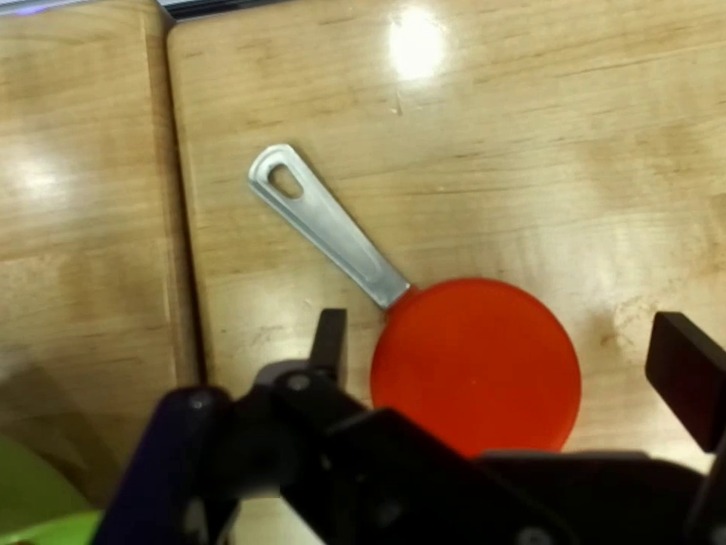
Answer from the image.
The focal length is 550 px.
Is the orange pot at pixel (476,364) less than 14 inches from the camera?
yes

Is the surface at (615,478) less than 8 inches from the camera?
yes

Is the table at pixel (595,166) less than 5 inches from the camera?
no

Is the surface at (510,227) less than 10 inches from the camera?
yes

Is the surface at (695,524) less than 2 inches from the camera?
no

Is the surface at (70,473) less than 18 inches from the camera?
yes

